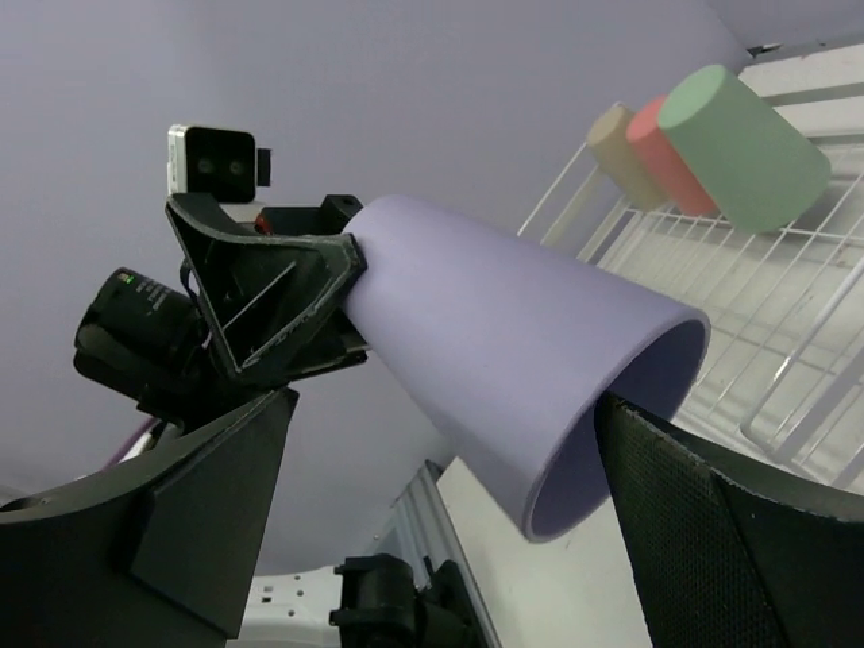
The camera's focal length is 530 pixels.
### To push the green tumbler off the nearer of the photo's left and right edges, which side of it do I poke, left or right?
Left.

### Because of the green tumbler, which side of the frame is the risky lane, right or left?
Right.

